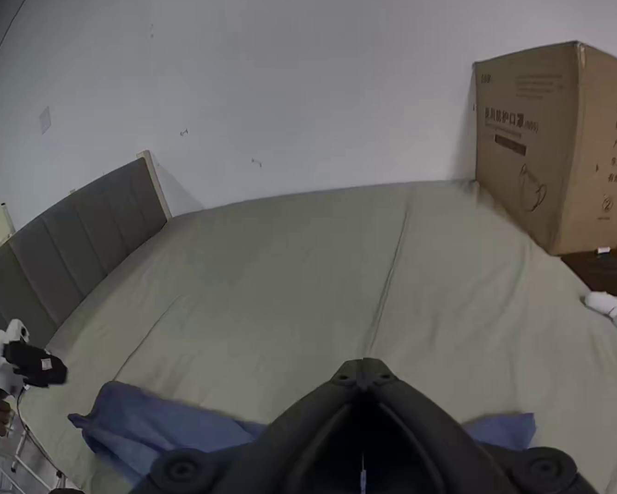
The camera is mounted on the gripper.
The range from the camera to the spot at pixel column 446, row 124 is 85.6 centimeters.
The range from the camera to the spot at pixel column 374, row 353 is 36.4 centimeters.
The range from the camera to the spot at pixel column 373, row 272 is 53.6 centimeters.
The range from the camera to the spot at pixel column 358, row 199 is 91.8 centimeters.
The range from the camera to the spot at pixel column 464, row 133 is 85.4 centimeters.
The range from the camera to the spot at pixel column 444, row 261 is 51.1 centimeters.
